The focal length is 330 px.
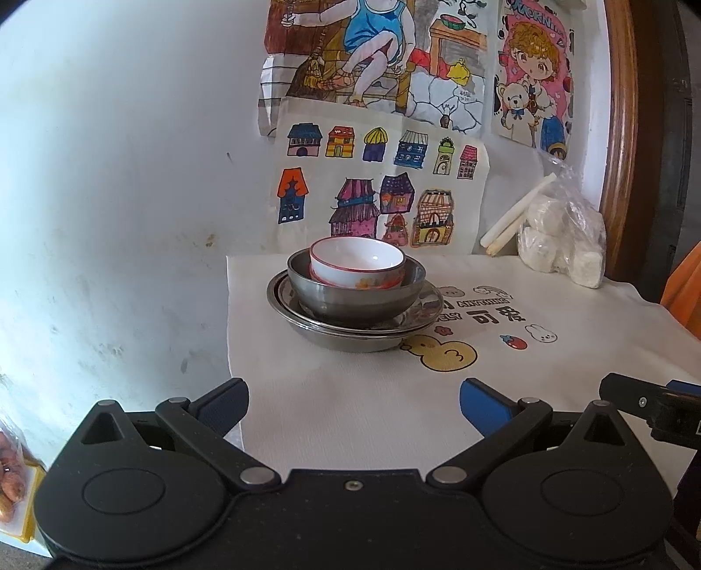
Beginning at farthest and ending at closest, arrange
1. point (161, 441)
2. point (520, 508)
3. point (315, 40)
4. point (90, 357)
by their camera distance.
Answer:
point (90, 357)
point (315, 40)
point (161, 441)
point (520, 508)

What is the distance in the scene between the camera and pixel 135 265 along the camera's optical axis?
402mm

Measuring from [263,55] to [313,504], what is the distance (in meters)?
0.480

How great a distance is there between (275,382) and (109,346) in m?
0.407

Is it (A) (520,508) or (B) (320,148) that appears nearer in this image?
(A) (520,508)

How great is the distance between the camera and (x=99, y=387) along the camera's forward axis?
0.451 m

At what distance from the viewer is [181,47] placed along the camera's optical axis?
0.952 ft

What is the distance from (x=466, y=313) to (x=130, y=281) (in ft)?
1.536

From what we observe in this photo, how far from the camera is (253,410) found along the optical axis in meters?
0.198

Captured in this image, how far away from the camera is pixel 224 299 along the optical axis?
0.475m

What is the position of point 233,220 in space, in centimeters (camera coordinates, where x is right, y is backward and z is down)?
(-16.9, -43.0, -11.5)

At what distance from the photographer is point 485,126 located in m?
0.488

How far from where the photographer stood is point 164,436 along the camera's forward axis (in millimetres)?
80

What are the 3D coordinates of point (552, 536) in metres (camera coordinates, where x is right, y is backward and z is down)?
(0.033, -0.037, 0.039)

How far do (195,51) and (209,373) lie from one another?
1.664 ft

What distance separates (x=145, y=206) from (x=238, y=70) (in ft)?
0.739

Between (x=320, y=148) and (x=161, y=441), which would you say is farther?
(x=320, y=148)

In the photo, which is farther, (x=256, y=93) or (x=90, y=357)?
(x=90, y=357)

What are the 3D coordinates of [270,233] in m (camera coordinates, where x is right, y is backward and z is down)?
(-0.120, -0.456, -0.101)

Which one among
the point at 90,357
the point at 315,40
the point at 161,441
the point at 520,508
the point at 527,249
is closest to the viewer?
the point at 520,508

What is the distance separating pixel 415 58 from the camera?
0.400 metres

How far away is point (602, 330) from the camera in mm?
358

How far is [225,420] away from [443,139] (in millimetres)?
518
